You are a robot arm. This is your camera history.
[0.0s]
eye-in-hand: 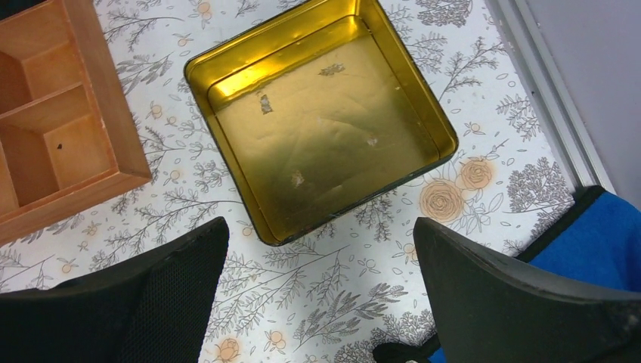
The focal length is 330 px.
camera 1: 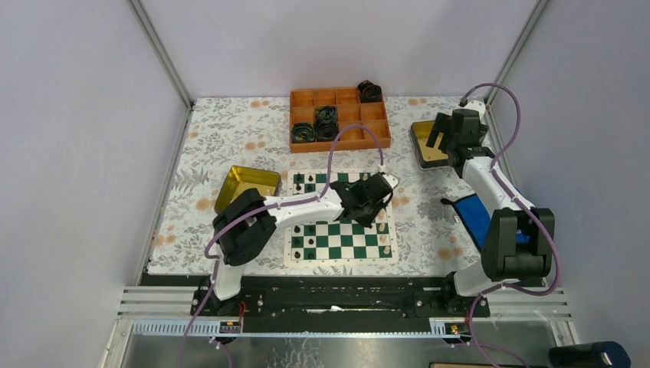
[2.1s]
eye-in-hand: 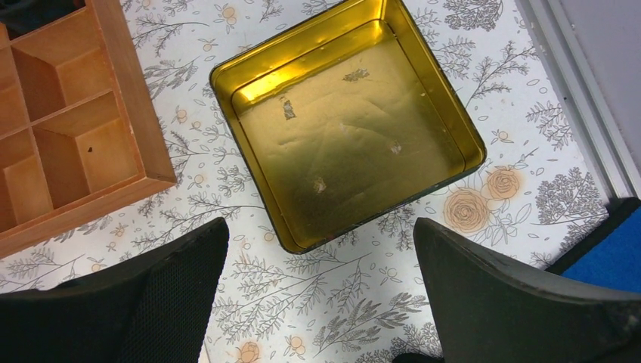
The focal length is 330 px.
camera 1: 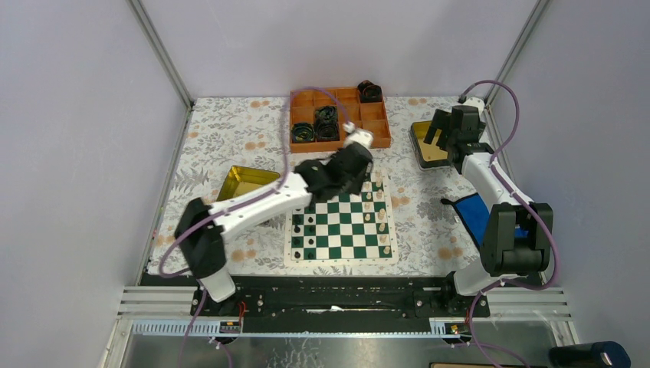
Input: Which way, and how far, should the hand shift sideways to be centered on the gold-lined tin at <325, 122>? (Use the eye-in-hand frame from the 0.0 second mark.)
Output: 0.002 meters to the right.
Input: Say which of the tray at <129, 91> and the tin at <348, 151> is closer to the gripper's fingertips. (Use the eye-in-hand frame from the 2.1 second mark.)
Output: The tin.
